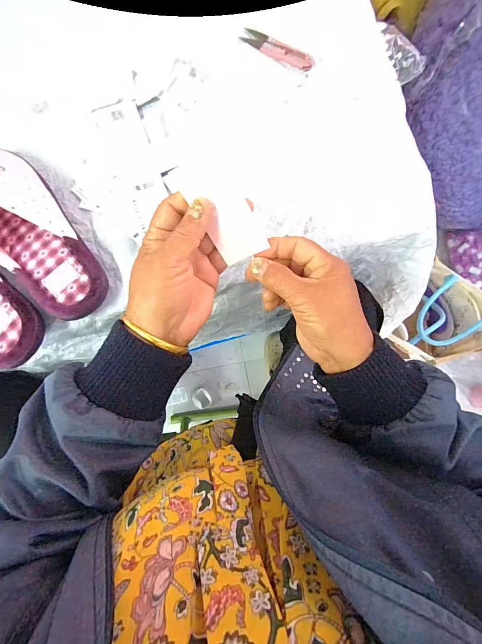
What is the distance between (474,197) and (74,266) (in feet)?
2.835

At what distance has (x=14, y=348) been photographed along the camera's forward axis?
334 mm

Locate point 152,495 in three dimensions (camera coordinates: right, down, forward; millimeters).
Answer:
(-66, 129, 244)

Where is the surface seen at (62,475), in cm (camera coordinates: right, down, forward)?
(-13.4, 11.5, 24.6)

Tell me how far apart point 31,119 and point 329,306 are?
0.440 metres

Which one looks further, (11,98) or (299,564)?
(11,98)

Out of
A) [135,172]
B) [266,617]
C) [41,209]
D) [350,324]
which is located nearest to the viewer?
[266,617]

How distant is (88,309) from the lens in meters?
0.351

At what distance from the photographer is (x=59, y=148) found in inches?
16.07

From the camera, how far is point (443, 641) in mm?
117

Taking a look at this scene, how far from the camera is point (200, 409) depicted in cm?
86.3

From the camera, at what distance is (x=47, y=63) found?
1.420 feet

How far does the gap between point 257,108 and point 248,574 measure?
1.487 ft

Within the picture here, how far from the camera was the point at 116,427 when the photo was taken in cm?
25.2

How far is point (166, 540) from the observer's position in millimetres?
197

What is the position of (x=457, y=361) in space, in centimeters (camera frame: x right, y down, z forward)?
(57.7, 10.6, 87.3)

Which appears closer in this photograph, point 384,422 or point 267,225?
point 384,422

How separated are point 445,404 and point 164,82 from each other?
1.562 ft

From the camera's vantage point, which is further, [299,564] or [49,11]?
[49,11]

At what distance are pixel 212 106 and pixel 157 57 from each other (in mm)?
108

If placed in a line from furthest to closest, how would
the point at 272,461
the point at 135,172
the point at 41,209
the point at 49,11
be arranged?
1. the point at 49,11
2. the point at 135,172
3. the point at 41,209
4. the point at 272,461

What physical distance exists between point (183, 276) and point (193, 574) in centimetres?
19.5

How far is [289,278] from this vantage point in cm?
28.3
